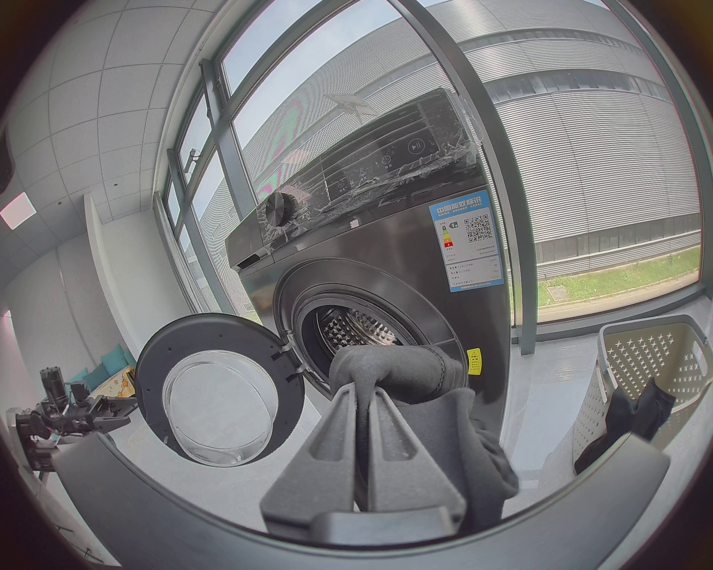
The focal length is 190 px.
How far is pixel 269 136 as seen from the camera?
40.00 inches

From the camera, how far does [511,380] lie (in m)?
0.595

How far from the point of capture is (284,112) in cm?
89.0

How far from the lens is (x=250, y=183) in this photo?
124.7 cm

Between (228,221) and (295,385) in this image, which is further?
(228,221)

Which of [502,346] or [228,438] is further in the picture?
[228,438]

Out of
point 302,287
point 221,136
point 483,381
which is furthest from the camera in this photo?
point 221,136

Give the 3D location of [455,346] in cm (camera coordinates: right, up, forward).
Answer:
(14.6, -9.1, 26.0)

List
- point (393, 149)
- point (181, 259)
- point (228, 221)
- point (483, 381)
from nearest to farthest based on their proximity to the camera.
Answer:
point (393, 149), point (483, 381), point (228, 221), point (181, 259)

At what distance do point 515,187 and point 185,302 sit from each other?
13.605 feet

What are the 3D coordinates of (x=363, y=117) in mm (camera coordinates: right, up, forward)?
(31, 782, 728)

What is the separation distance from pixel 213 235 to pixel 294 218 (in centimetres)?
220.9

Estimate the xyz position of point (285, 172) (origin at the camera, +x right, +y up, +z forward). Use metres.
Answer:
(-0.451, 0.712, 1.069)

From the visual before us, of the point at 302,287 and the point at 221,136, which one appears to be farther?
the point at 221,136

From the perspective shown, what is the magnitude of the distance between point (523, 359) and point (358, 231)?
0.921 m

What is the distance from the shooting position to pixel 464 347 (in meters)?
0.252

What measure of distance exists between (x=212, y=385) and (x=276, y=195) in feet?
1.466

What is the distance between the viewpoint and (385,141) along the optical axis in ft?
0.622

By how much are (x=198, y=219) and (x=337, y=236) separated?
9.077 feet

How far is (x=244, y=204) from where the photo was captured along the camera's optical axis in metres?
1.214

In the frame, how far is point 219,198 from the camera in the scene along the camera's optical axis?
152.8cm

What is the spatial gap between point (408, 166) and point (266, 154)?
1356 mm

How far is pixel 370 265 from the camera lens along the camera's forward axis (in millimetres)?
273
